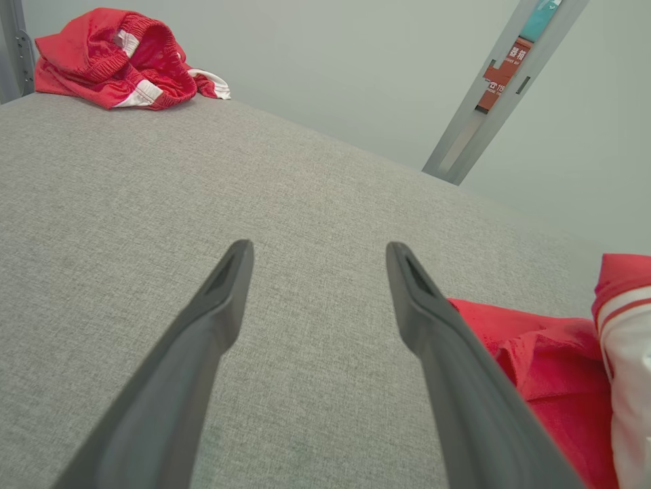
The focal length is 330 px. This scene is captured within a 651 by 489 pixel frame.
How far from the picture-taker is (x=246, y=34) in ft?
2.071

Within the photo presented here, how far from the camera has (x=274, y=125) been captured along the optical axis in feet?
1.384

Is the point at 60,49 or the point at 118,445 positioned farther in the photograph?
the point at 60,49

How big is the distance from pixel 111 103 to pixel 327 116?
0.475 metres

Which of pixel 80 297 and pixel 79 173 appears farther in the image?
pixel 79 173

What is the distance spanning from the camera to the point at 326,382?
0.201 meters

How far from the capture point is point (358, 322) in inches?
9.22

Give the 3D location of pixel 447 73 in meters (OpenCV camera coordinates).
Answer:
(0.237, -0.332, 0.637)

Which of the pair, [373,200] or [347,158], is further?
[347,158]

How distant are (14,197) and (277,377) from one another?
8.81 inches

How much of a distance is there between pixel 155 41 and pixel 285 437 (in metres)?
0.413

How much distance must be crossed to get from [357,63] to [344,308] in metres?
0.575

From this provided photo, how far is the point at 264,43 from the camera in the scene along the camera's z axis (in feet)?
2.096

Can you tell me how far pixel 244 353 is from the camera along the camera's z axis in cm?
19.6

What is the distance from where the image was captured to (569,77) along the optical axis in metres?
0.610

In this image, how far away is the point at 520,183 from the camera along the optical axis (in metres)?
0.755

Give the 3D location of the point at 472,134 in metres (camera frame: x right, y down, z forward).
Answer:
(0.313, -0.235, 0.709)

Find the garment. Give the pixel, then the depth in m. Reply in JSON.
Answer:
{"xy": [546, 360], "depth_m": 0.236}
